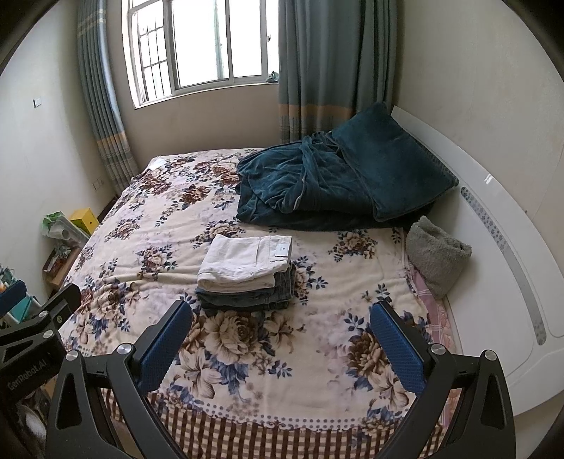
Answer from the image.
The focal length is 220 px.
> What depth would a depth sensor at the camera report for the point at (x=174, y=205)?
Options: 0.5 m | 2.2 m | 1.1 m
1.1 m
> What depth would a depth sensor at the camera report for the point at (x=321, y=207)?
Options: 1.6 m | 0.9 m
0.9 m
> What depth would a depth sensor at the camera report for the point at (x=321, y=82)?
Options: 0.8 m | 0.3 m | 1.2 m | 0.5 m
1.2 m
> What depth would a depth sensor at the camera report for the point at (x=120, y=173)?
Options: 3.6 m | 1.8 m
1.8 m
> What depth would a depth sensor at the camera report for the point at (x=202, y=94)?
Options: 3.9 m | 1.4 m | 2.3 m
1.4 m
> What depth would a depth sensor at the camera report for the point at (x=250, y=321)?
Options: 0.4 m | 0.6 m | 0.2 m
0.6 m
